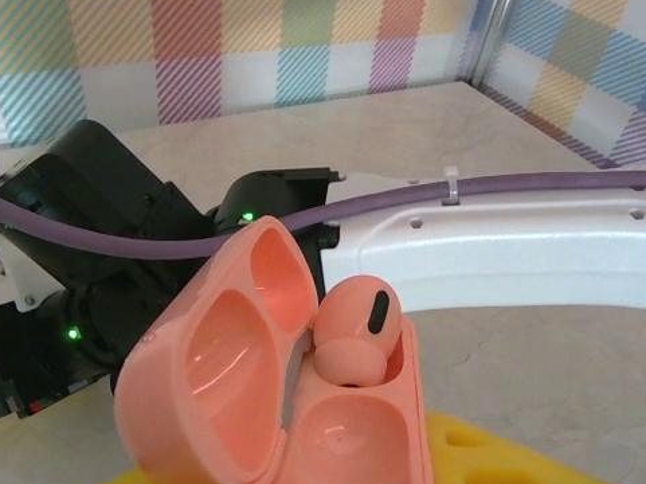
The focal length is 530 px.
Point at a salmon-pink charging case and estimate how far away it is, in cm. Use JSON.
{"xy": [228, 413], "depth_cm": 6.7}
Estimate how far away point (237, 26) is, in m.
0.677
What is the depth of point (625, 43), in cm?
78.7
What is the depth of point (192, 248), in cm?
22.3
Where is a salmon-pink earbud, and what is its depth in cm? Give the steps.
Pixel: (359, 311)
Opposite edges: (320, 308), (401, 320)
Span in pixels = √((401 - 320)² + (320 - 308)²) = 82 px
Real span ≈ 1.4 cm
Depth = focal length × real span / span in pixels = 530 × 1.4 / 82 = 9.0 cm
